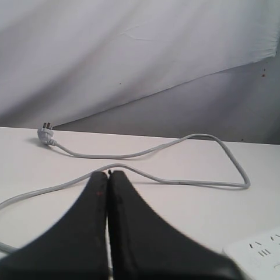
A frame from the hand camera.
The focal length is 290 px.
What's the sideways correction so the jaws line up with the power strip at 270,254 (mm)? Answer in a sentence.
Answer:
The side offset from the fingertips to the power strip at 270,254 works out to 209 mm right.
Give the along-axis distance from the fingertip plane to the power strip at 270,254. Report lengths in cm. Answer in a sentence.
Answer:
Along the tool axis, the power strip at 270,254 sits beyond the tool tip by 19.0 cm.
